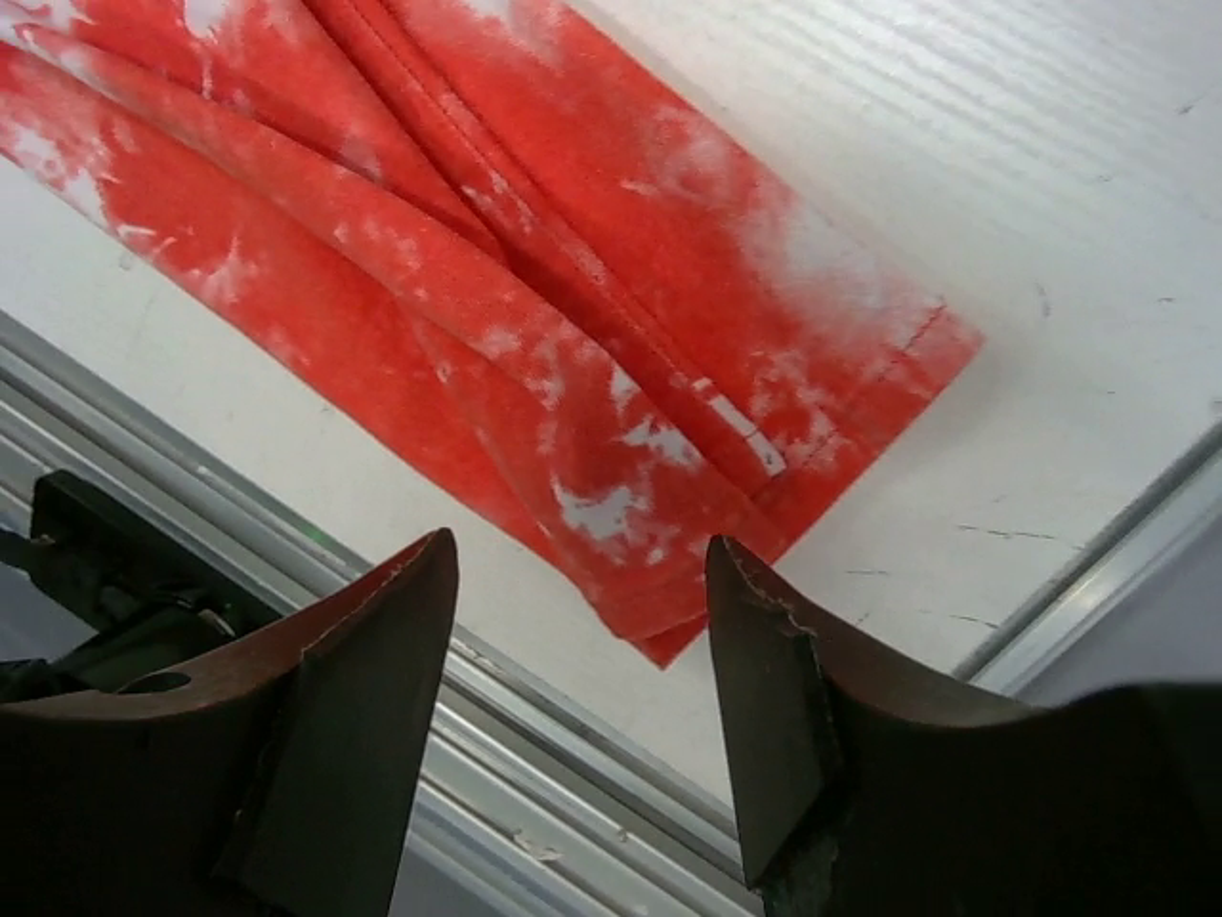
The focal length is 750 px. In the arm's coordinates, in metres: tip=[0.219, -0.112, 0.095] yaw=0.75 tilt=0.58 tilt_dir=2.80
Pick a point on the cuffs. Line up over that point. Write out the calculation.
Cuffs: at (764, 440)
Spot straight below the gripper: (634, 478)
Offset right in the image ≈ 0.028 m
Offset up in the image ≈ 0.000 m
Image right, in the arm's axes = (cos(yaw), sin(yaw)) = (cos(0.75), sin(0.75)) = (0.732, 0.682)
Image up, in the arm's axes = (-sin(yaw), cos(yaw)) = (-0.682, 0.732)
Move = offset right * image right + offset up * image up = 0.028 * (0.732, 0.682) + 0.000 * (-0.682, 0.732) = (0.020, 0.019) m
Goal = tip + move = (0.219, -0.112) + (0.020, 0.019) = (0.239, -0.093) m
Distance to move = sqrt(0.020^2 + 0.019^2) = 0.028 m
Lined up before moving (within 0.02 m)? 0.028 >= 0.02, so no
